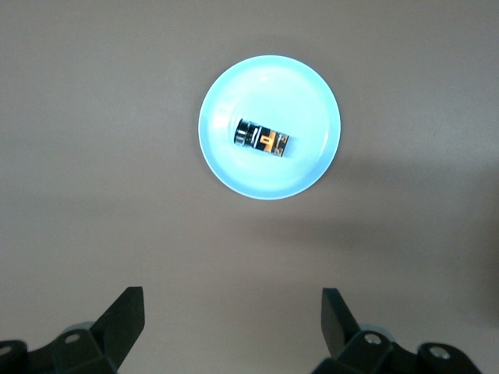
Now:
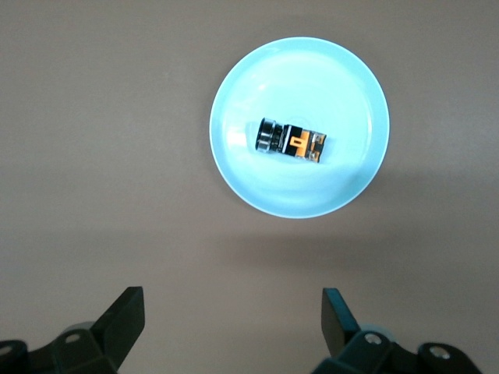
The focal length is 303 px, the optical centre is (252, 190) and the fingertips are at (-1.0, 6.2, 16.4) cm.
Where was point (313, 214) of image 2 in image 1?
[278, 197]
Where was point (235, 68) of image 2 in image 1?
[221, 77]
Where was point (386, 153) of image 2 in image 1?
[337, 151]
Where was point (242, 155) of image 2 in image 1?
[224, 146]
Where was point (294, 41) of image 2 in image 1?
[269, 59]
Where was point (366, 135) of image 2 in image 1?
[323, 137]
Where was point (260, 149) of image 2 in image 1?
[237, 143]
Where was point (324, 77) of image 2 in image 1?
[293, 88]
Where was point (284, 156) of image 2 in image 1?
[256, 150]
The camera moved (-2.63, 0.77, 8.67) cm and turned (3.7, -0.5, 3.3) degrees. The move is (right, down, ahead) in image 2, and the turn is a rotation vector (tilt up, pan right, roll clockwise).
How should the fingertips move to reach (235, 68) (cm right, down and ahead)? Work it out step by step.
Match in image 1: (221, 77)
Lens distortion: small
Without the rotation = (221, 77) rotated by (-3.7, 0.5, -3.3) degrees = (219, 101)
Parallax in y = 101 - 68 = 33 px
Pixels from centre = 101 - 190 = -89 px
Depth = (focal length * move down - pixels from centre * move ahead) / parallax = (303 * 0.77 - (-89) * 8.67) / 33 = (233.31 - (-771.63)) / 33 = 1004.94 / 33 = 30.5 cm
Right of the camera = (x - centre x) * depth / focal length = (235 - 252) * 30.5 / 303 = -1.7 cm
Down from the camera = (y - centre y) * depth / focal length = (68 - 190) * 30.5 / 303 = -12.3 cm
Offset = (right, down, depth) - fingertips = (-1.7, -12.3, 30.5) - (-1.0, 6.2, 16.4) = (-0.7, -18.5, 14.1) cm
Between the fingers? no
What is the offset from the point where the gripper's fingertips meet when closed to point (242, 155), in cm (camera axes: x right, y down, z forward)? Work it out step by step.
Match in image 1: (224, 146)
Lens distortion: small
Without the rotation = (224, 146) rotated by (-3.7, 0.5, -3.3) degrees = (225, 167)
Parallax in x = 225 - 242 = -17 px
Pixels from centre = 225 - 252 = -27 px
Depth = (focal length * move right - pixels from centre * move ahead) / parallax = (303 * (-2.63) - (-27) * 8.67) / (-17) = (-796.89 - (-234.09)) / (-17) = -562.8 / (-17) = 33.1 cm
Right of the camera = (x - centre x) * depth / focal length = (242 - 252) * 33.1 / 303 = -1.1 cm
Down from the camera = (y - centre y) * depth / focal length = (155 - 190) * 33.1 / 303 = -3.8 cm
Offset = (right, down, depth) - fingertips = (-1.1, -3.8, 33.1) - (-1.0, 6.2, 16.4) = (-0.1, -10.0, 16.7) cm
Between the fingers? no
